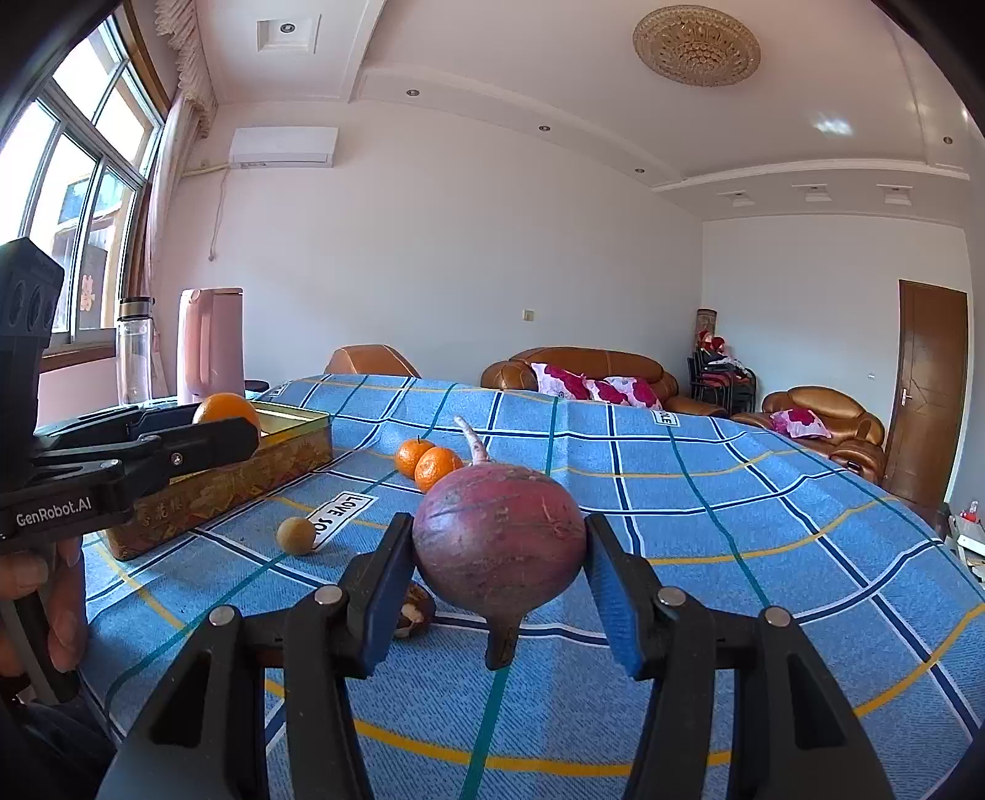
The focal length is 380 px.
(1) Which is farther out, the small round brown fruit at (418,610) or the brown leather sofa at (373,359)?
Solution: brown leather sofa
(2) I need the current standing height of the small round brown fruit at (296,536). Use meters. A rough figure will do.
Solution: 0.02
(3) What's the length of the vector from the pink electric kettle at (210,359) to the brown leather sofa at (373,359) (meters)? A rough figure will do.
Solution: 1.10
